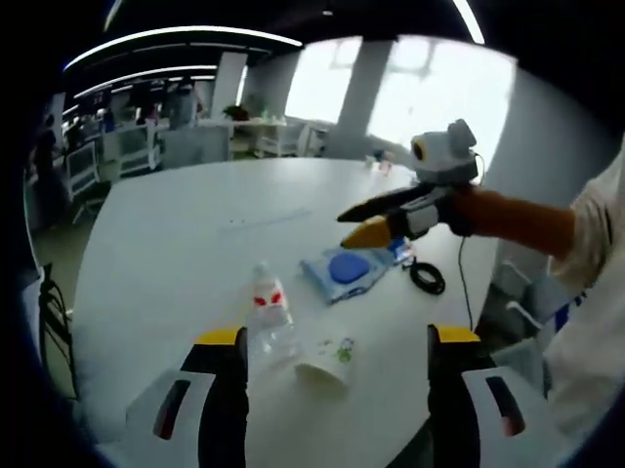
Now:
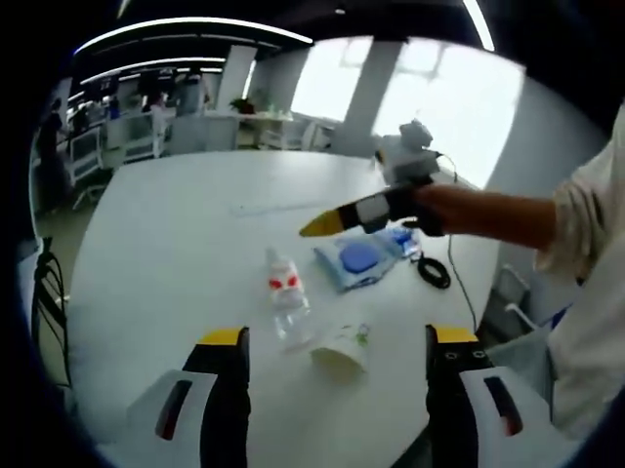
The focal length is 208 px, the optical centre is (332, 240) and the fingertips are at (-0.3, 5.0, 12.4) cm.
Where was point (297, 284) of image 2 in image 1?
[281, 301]
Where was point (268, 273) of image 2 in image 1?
[253, 290]
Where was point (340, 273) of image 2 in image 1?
[327, 285]
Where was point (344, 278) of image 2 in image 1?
[331, 290]
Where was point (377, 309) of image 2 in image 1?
[365, 320]
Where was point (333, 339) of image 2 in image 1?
[315, 355]
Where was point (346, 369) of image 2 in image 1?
[327, 384]
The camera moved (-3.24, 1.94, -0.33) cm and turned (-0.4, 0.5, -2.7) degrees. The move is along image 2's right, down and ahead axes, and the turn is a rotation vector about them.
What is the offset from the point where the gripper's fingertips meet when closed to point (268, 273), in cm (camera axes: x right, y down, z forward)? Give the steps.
Match in image 1: (253, 290)
Lens distortion: too large to triangulate
Estimated depth ~ 36.1 cm
Right of the camera ~ -11.7 cm
Down from the camera ~ 6.0 cm
From the fingertips = (right, down, depth) - fingertips = (-11.7, 6.0, 36.1) - (-0.3, 5.0, 12.4) = (-11.4, 1.0, 23.7) cm
If I closed now, would that point be between the fingertips? no
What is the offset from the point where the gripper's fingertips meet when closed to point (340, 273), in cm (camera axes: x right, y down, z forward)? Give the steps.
Match in image 1: (327, 285)
Lens distortion: small
Corrected for the turn = (327, 285) rotated by (0.4, -0.5, 2.7) degrees = (323, 283)
Parallax in x = 323 - 340 = -17 px
Pixels from centre = 323 - 332 = -9 px
Depth = (focal length * move right - pixels from centre * move ahead) / parallax = (208 * (-3.24) - (-9) * (-0.33)) / (-17) = (-673.92 - 2.97) / (-17) = -676.89 / (-17) = 39.8 cm
Right of the camera = (x - centre x) * depth / focal length = (340 - 332) * 39.8 / 208 = 1.5 cm
Down from the camera = (y - centre y) * depth / focal length = (273 - 240) * 39.8 / 208 = 6.3 cm
From the fingertips = (right, down, depth) - fingertips = (1.5, 6.3, 39.8) - (-0.3, 5.0, 12.4) = (1.8, 1.3, 27.4) cm
If I closed now, would that point be between the fingertips? no
